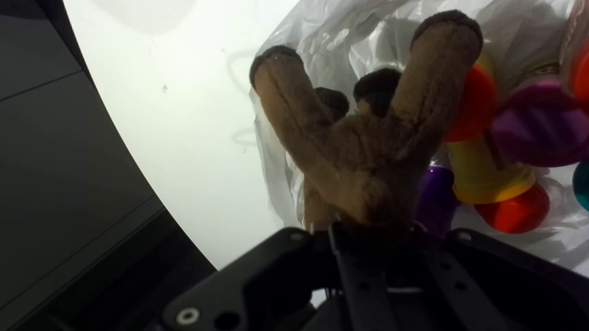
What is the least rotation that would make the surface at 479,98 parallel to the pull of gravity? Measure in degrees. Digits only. 64
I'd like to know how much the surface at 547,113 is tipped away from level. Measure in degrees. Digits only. 18
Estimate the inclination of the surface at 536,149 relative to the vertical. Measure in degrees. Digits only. 85
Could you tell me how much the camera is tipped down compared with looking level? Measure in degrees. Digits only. 41
